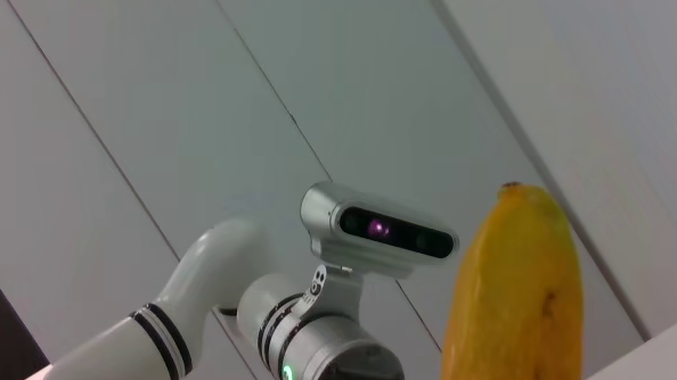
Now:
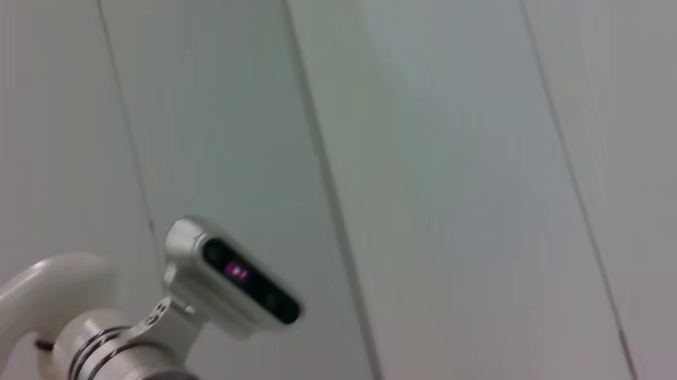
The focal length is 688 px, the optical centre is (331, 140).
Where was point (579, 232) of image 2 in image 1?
out of view
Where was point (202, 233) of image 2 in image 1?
[335, 207]
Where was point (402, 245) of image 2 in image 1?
[549, 78]
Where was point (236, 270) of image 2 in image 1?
[378, 227]
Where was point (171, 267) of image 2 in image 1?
[315, 241]
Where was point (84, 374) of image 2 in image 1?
[271, 357]
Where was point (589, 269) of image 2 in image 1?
out of view
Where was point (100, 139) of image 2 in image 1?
[221, 60]
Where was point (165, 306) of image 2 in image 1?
[323, 274]
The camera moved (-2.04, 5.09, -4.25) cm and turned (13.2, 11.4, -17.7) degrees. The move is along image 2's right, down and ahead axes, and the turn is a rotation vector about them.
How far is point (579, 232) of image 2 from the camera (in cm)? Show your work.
Match in image 1: out of view, so can't triangulate
Estimated depth ≈ 67.6 cm
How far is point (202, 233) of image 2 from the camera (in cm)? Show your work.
Match in image 1: (335, 207)
Lens distortion: small
Corrected for the turn = (335, 207) rotated by (-13.2, -11.4, 17.7) degrees = (147, 351)
Disparity in y = 351 - 233 = 118 px
Pixels from centre = 351 - 140 = 211 px
Depth = (focal length * move down - pixels from centre * move ahead) / disparity = (688 * 5.09 - 211 * (-4.25)) / 118 = (3501.92 - (-896.75)) / 118 = 4398.67 / 118 = 37.3 cm
